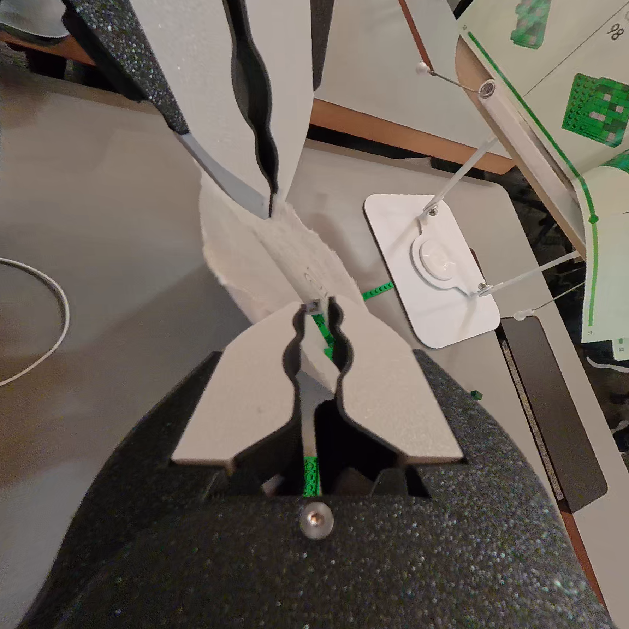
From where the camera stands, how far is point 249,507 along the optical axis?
5.0cm

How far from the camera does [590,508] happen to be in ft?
1.136

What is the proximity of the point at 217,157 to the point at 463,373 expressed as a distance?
35.4 cm

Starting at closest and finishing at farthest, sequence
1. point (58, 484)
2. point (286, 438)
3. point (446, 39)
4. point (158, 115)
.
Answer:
point (286, 438) → point (58, 484) → point (158, 115) → point (446, 39)

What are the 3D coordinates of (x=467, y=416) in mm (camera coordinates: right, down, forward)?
(39, 26, 71)

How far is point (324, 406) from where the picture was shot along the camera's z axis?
27.0 centimetres

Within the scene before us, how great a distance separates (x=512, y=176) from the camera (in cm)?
217.0

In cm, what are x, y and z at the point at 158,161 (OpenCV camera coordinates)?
(-15.7, -15.5, 30.0)

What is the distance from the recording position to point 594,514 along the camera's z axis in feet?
1.129

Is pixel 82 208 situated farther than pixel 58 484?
Yes

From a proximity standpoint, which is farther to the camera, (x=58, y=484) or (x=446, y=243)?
(x=446, y=243)

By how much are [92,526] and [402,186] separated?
48.2cm

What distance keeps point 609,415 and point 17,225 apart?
8.082 feet

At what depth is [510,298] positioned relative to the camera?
1.440 feet

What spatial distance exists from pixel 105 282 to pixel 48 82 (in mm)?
215

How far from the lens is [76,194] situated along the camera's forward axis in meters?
0.259

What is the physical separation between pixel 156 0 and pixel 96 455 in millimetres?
244

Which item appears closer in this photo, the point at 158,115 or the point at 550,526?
the point at 550,526

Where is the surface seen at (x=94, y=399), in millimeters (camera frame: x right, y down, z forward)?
(-160, 63, 211)

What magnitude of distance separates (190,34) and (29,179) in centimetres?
25.8

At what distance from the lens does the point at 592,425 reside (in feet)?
1.324

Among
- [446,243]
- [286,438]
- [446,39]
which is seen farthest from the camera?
[446,39]

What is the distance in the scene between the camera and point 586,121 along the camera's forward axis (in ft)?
0.729
